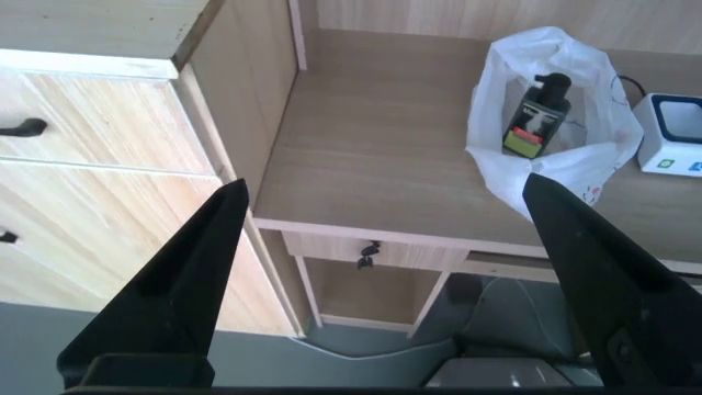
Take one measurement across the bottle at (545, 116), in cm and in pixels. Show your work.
Actual size ≈ 6.2 cm
Opposite edges: (520, 102), (560, 125)
Size in the image = √((560 - 520)² + (125 - 102)²) = 46 px
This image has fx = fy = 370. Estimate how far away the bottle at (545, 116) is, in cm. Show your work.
Depth = focal length × actual size / size in the image = 370 × 6.2 / 46 = 49.9 cm
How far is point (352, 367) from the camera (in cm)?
103.7
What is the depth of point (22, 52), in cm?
28.8
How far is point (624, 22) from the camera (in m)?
0.675
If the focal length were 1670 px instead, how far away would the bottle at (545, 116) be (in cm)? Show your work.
Depth = focal length × actual size / size in the image = 1670 × 6.2 / 46 = 225.1 cm
